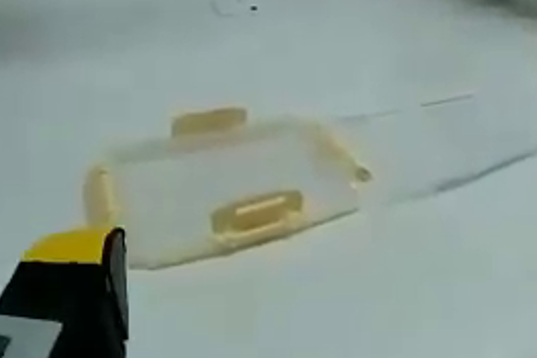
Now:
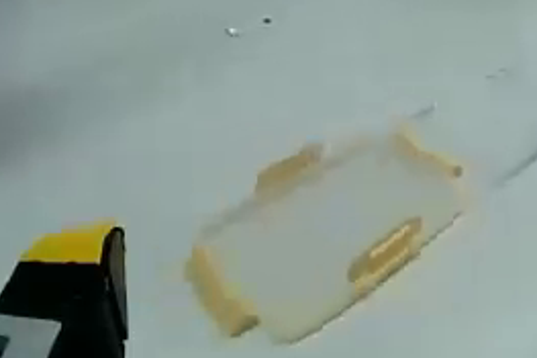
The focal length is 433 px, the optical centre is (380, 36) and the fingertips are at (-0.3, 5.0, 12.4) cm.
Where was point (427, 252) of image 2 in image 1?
[308, 234]
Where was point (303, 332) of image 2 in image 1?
[160, 263]
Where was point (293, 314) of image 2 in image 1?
[155, 243]
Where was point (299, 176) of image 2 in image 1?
[216, 137]
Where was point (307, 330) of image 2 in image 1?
[165, 262]
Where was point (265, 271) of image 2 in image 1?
[150, 202]
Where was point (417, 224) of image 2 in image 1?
[296, 199]
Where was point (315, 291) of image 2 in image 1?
[184, 232]
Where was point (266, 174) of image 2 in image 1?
[182, 121]
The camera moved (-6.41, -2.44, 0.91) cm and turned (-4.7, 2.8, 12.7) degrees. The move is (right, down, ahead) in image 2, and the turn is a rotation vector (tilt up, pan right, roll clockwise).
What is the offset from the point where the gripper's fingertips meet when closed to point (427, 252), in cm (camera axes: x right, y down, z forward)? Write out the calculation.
Match in image 1: (308, 234)
Lens distortion: too large to triangulate
Depth ≈ 25.5 cm
Right of the camera ≈ 3.1 cm
Down from the camera ≈ 14.0 cm
Offset = (right, down, depth) - fingertips = (3.1, 14.0, 25.5) - (-0.3, 5.0, 12.4) = (3.4, 9.0, 13.1) cm
Is that point where the fingertips would close? no
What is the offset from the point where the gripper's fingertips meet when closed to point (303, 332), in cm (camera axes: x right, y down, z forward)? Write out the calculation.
Match in image 1: (160, 263)
Lens distortion: too large to triangulate
Depth ≈ 20.0 cm
Right of the camera ≈ -4.3 cm
Down from the camera ≈ 16.7 cm
Offset = (right, down, depth) - fingertips = (-4.3, 16.7, 20.0) - (-0.3, 5.0, 12.4) = (-4.0, 11.7, 7.6) cm
Is that point where the fingertips would close? no
